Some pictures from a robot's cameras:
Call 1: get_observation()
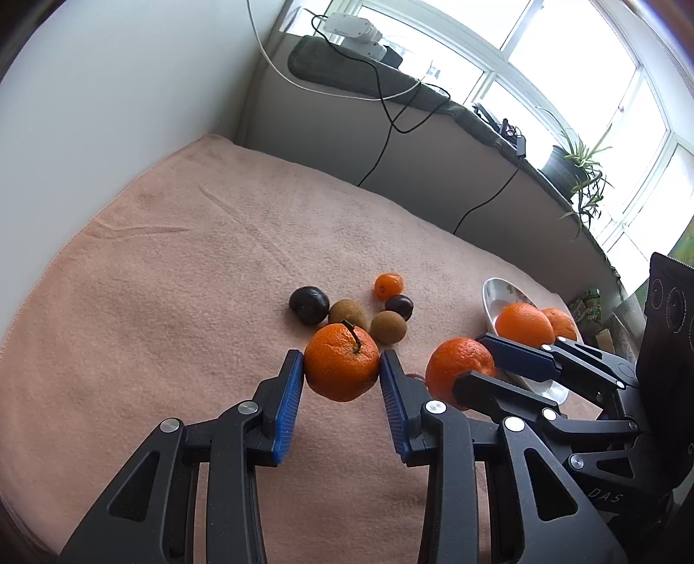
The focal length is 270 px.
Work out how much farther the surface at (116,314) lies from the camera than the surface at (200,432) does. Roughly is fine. Approx. 5 centimetres
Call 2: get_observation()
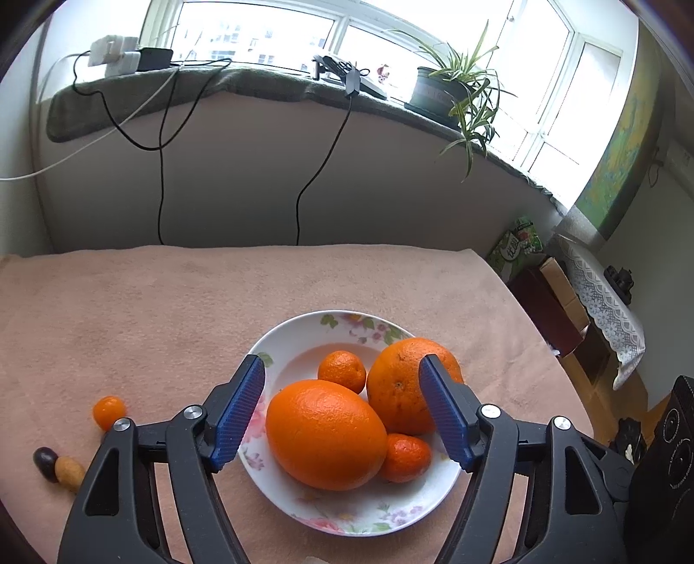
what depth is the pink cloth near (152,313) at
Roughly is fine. Approx. 20 centimetres
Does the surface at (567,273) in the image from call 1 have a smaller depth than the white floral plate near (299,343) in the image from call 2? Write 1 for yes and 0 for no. 0
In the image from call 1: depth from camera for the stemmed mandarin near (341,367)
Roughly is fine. Approx. 11 centimetres
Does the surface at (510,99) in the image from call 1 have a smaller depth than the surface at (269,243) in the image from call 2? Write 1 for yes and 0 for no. 0
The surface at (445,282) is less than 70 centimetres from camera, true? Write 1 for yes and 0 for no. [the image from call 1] 1
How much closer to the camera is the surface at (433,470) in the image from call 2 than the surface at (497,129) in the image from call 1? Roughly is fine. 42 centimetres
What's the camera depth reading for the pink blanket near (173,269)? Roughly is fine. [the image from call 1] Approx. 16 centimetres
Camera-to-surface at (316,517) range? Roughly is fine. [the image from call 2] Approx. 11 centimetres
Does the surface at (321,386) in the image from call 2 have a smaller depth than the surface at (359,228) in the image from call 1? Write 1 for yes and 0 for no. 1
